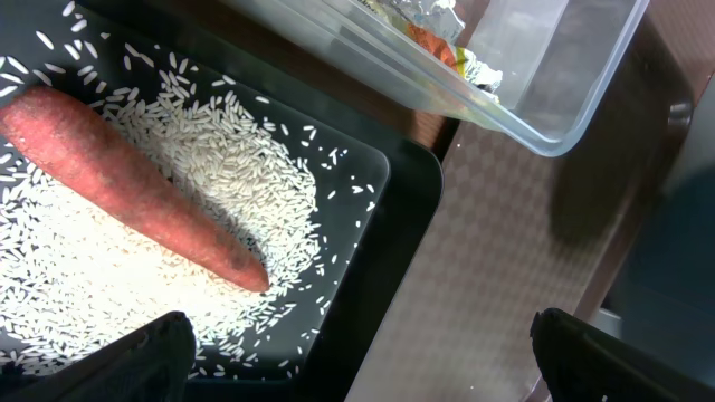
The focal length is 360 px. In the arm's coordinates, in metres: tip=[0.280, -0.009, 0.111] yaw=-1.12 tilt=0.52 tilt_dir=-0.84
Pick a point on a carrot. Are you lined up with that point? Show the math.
Carrot: at (75, 146)
Spot straight below the gripper: (251, 204)
Error right in the picture ≈ -0.065 m
Error up in the picture ≈ 0.039 m
Picture right, in the arm's axes = (cos(yaw), sin(yaw)) = (cos(-1.12), sin(-1.12)) = (0.436, -0.900)
Picture up, in the arm's axes = (-sin(yaw), cos(yaw)) = (0.900, 0.436)
Move = error right × picture right + error up × picture up = -0.065 × (0.436, -0.900) + 0.039 × (0.900, 0.436) = (0.007, 0.076) m
Goal = tip + move = (0.280, -0.009) + (0.007, 0.076) = (0.287, 0.067) m
Length of the move = √(0.007² + 0.076²) = 0.076 m
Lined up (within 0.02 m)? 0.076 ≥ 0.02, so no
